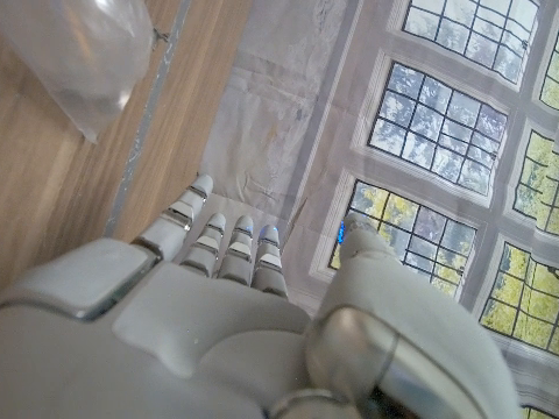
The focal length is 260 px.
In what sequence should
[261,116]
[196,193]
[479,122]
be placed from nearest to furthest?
[196,193] → [261,116] → [479,122]

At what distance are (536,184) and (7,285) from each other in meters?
0.833

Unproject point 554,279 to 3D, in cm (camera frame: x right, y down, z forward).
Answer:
(59.0, 14.3, 63.1)

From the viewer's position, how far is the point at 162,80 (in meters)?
0.232

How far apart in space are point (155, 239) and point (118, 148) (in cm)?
13.0

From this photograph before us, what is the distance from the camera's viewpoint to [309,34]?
52.8 cm

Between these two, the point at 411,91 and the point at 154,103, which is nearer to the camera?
the point at 154,103

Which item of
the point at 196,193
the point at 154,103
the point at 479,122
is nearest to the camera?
the point at 196,193

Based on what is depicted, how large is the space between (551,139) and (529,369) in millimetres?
451

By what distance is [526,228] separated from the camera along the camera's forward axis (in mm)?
594

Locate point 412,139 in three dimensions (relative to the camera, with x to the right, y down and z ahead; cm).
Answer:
(25.3, -12.5, 54.0)

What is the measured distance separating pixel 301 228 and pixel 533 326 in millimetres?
562

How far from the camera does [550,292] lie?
0.628 m

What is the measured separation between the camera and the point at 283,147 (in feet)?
1.640

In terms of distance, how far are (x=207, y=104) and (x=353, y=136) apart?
0.911 ft

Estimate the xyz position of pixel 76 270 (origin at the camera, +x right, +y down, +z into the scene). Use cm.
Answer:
(-4.9, 1.4, 5.7)

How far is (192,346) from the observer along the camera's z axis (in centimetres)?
5.6

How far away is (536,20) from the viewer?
0.623 m

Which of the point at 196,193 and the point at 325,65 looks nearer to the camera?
the point at 196,193

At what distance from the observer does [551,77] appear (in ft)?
2.060

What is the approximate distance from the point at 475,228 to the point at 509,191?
4.17 inches

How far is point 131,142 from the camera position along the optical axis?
204 millimetres

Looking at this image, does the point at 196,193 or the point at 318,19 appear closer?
the point at 196,193
